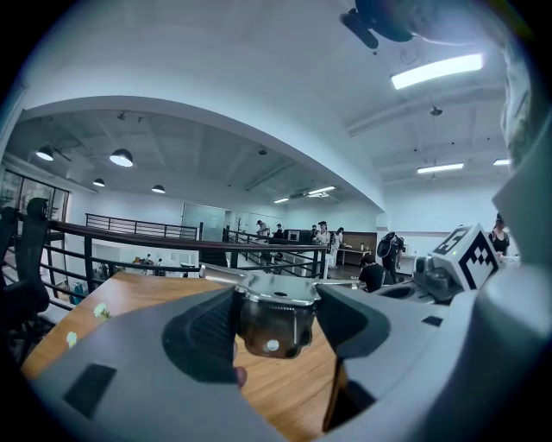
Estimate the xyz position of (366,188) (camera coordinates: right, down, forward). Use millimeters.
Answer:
(2080, -768, 2615)

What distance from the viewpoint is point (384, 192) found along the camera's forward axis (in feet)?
11.95

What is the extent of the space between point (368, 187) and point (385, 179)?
174.2cm

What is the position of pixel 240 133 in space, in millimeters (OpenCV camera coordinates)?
(-385, -927, 1184)

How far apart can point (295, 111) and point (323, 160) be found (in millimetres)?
784

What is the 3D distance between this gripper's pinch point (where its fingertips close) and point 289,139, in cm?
160.0

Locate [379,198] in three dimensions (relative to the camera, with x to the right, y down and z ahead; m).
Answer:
(3.024, -0.697, 3.214)

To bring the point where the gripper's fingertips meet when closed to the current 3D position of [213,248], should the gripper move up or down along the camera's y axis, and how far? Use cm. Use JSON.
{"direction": "down", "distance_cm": 15.8}

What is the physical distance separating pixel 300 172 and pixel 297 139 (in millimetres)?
3129

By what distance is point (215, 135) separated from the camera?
3.06 m

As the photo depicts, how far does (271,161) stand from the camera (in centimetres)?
412.6

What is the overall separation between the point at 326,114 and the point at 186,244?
2.79m

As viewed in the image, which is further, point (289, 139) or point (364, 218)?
point (364, 218)

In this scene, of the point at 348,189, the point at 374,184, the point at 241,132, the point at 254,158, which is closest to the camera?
the point at 241,132

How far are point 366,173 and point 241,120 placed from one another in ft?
9.96

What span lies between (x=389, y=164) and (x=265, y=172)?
4.26 metres

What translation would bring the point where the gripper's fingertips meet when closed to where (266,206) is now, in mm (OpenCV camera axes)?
(-507, -803, 6318)

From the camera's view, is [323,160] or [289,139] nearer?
[289,139]

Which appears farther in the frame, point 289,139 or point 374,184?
point 374,184

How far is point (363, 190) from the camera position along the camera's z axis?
2.47 m

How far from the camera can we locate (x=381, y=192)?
3.44 metres

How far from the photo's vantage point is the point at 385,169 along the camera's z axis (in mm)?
3121

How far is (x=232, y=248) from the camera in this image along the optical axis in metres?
1.05

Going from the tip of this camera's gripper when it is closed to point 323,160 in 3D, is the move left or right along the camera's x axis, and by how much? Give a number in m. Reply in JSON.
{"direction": "right", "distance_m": 0.657}

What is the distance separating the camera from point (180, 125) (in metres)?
2.52

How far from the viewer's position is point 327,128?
1.86 m

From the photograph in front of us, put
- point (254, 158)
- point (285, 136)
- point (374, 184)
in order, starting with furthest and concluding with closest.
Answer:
point (254, 158)
point (374, 184)
point (285, 136)
